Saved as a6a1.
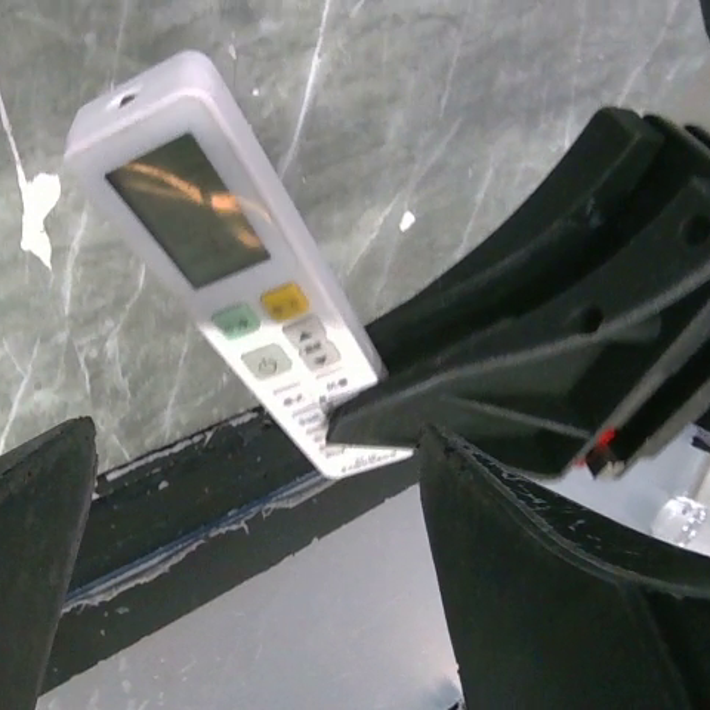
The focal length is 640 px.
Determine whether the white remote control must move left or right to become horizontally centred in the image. Right.
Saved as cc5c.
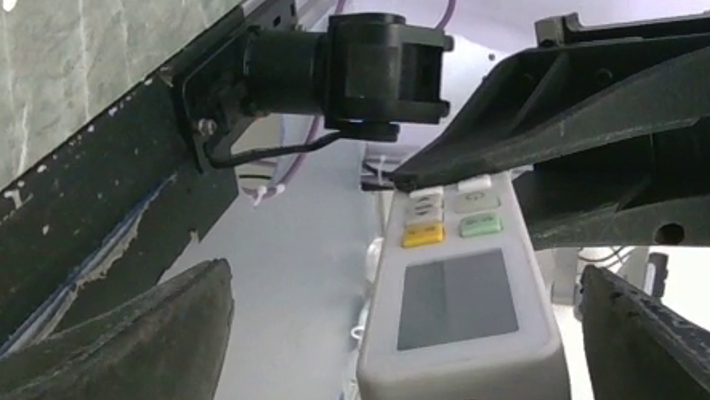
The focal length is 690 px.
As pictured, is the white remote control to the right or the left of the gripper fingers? Right.
